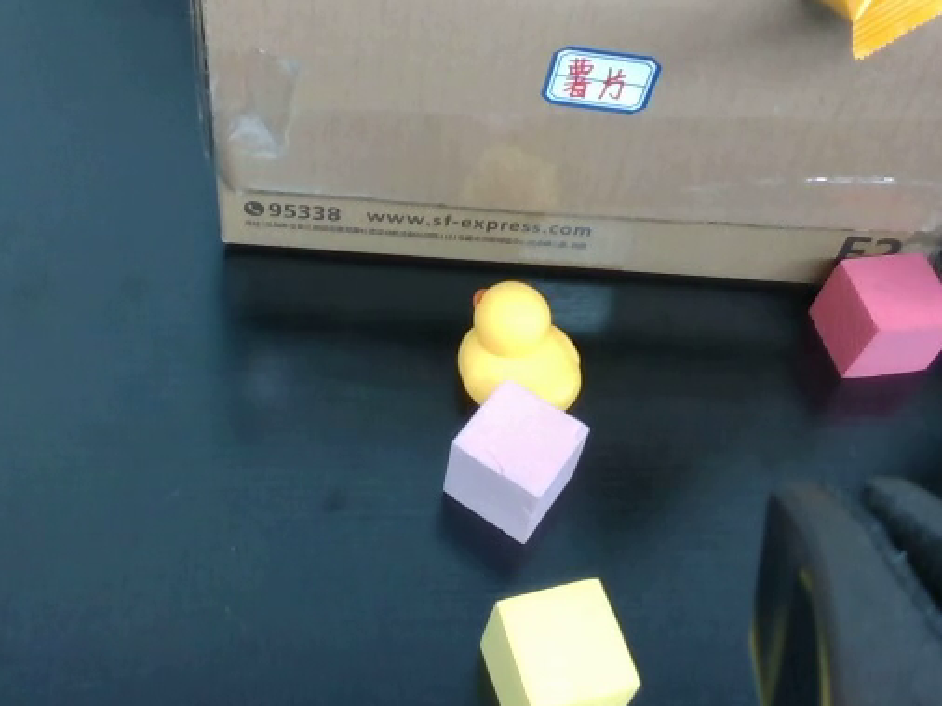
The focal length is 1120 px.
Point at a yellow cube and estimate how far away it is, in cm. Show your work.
Position in the image: (561, 649)
Edge pixels: (486, 672), (624, 639)
Apparent span = √((624 - 486)² + (672 - 639)²) = 142 px
Actual span ≈ 4.8 cm
Distance from the camera = focal length × actual span / apparent span = 1120 × 4.8 / 142 = 37.9 cm
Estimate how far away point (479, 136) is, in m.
0.437
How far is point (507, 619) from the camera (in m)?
0.359
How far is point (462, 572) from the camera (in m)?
0.408
